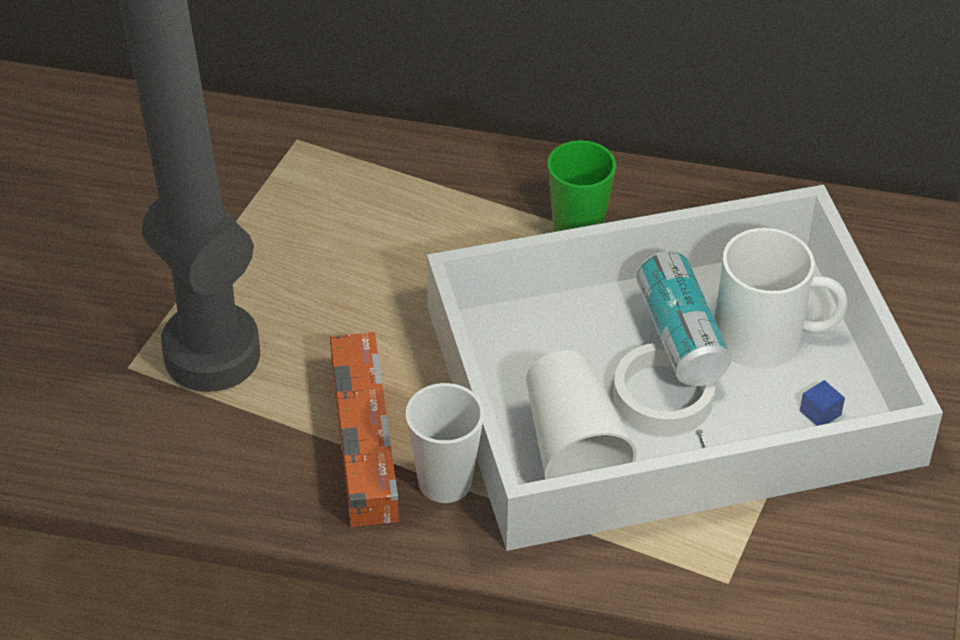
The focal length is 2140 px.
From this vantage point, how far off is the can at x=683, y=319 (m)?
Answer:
1.97 m
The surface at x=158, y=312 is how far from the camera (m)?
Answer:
2.08 m
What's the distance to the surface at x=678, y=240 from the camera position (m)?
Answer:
2.09 m
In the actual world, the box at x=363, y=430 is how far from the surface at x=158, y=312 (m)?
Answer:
0.28 m
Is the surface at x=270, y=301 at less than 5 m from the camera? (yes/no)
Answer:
yes
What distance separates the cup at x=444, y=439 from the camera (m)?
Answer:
1.94 m
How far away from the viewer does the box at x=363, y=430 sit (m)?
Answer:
1.93 m
